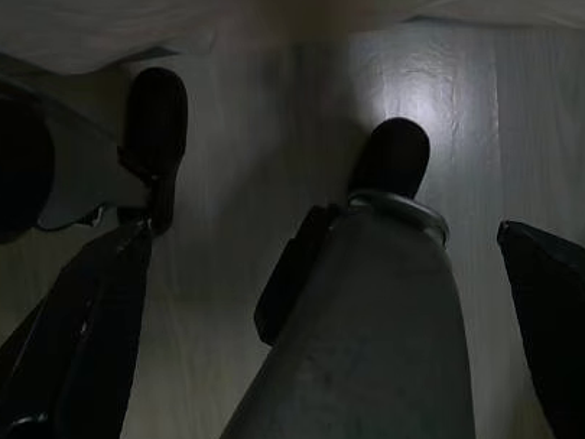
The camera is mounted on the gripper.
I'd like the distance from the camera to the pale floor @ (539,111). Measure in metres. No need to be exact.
Approximately 0.59 m.
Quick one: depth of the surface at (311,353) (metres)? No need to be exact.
Roughly 0.16 m from the viewpoint.
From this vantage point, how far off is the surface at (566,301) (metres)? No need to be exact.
The camera is 0.09 m from the surface at (566,301).
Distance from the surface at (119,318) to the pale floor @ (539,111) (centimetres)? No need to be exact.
Estimated: 59 cm.
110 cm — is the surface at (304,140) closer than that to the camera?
Yes.
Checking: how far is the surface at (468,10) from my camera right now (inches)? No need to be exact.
Approximately 14 in.
